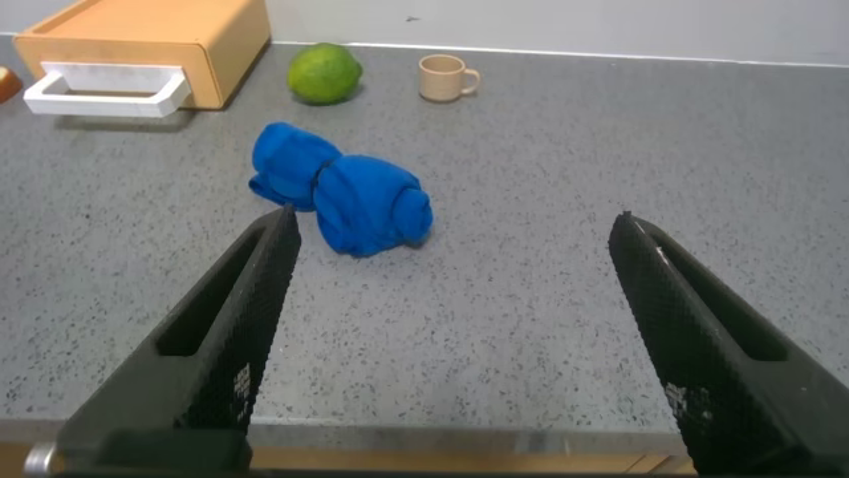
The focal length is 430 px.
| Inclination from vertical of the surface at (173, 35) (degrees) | 88 deg |
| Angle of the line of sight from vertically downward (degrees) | 45 deg |
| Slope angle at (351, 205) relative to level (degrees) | 53 deg |
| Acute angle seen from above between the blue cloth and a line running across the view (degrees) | 33 deg |
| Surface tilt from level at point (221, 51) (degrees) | 89 deg |
